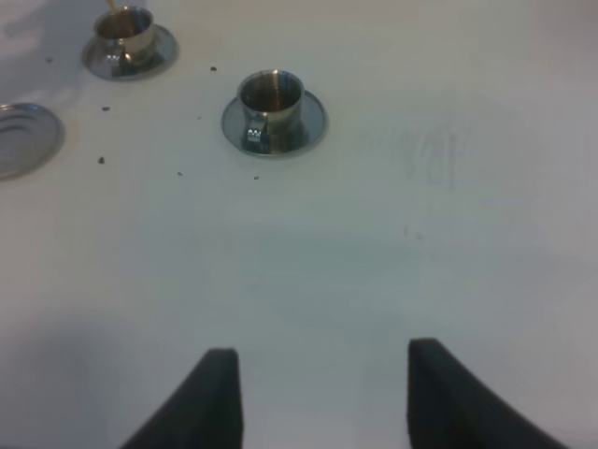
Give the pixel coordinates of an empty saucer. (23, 136)
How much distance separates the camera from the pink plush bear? not visible
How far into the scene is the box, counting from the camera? not in the image
